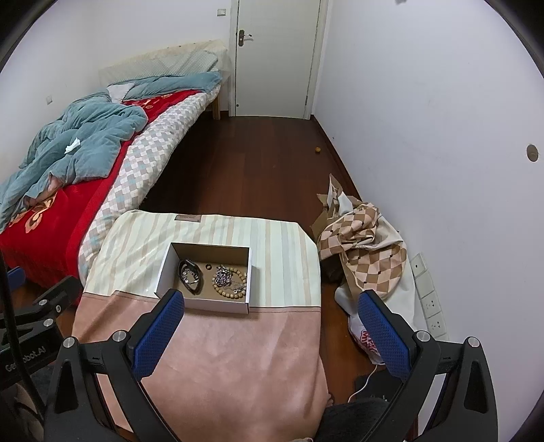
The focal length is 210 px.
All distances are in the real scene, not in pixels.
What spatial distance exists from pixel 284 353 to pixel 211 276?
0.225 m

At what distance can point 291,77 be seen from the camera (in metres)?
1.775

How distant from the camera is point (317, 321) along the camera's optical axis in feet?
1.311

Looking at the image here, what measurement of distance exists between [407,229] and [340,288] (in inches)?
15.65

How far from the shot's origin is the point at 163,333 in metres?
0.082

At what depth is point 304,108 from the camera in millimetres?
2084

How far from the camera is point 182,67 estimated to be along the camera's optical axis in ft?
4.777

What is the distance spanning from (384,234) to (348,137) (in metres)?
0.893

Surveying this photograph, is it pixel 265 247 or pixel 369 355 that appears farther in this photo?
pixel 369 355

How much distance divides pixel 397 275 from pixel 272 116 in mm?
2155

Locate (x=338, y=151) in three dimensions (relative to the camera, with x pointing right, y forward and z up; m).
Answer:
(0.553, 1.566, 0.655)

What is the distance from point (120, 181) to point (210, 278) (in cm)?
51.9

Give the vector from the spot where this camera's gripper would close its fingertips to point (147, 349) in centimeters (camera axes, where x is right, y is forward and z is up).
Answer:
(-5.3, -6.2, -1.3)

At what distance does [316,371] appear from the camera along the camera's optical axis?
0.335 meters

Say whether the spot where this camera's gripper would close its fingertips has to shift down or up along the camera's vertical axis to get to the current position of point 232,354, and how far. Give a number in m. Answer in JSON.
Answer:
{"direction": "down", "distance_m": 0.198}

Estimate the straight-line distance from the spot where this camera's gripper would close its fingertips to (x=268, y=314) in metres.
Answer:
0.305

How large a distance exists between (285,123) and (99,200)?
1998 mm

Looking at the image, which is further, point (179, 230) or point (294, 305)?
point (179, 230)

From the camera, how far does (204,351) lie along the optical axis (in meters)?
0.341

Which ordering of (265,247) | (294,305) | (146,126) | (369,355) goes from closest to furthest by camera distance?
(294,305) < (265,247) < (369,355) < (146,126)

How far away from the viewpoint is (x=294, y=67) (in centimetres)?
167.4

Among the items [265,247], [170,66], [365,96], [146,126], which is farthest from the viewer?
[170,66]

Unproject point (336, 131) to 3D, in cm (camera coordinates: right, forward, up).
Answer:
(55.4, 155.1, 83.5)

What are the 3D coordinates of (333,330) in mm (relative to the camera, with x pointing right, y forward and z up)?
(266, 789, -419)

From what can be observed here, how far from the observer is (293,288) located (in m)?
0.443

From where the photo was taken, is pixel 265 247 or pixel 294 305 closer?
pixel 294 305

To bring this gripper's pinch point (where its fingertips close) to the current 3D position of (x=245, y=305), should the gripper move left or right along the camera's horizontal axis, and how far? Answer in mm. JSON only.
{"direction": "left", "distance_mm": 45}
